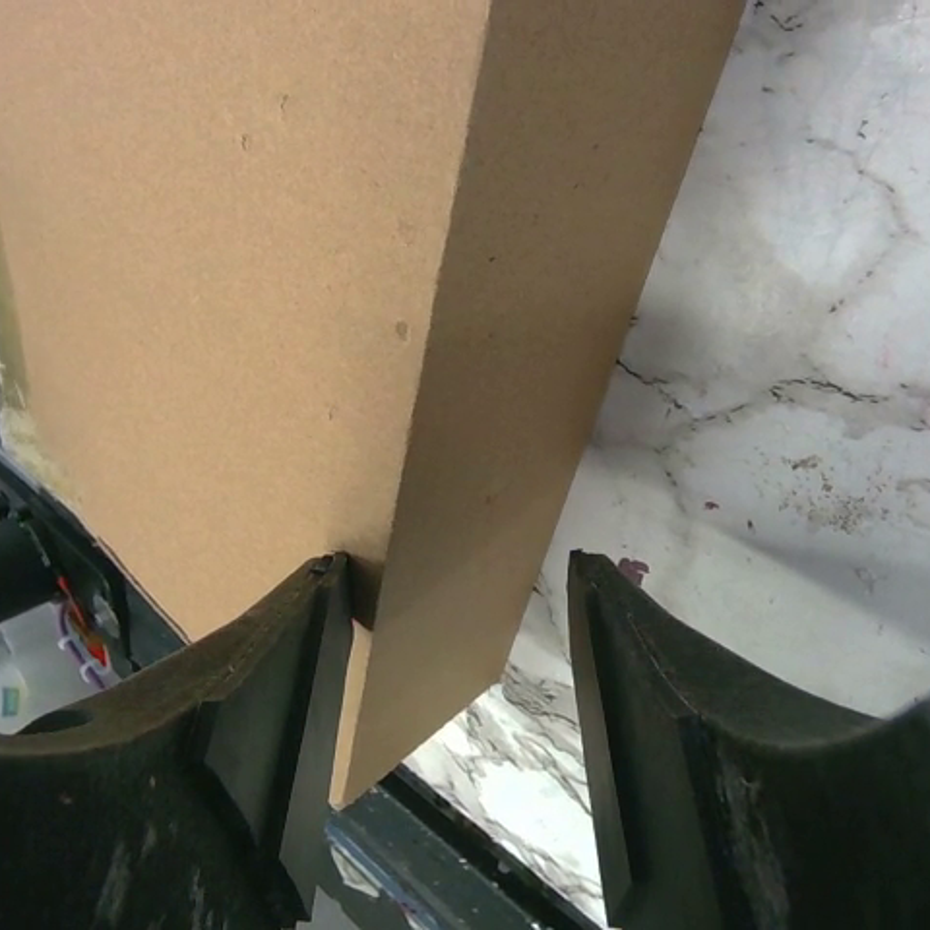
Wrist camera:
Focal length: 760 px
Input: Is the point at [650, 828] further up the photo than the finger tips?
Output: no
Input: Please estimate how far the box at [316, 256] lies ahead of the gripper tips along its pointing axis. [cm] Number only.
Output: 2.2
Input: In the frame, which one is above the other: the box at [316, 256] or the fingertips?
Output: the box at [316, 256]
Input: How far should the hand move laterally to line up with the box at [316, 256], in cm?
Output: 2.3 left
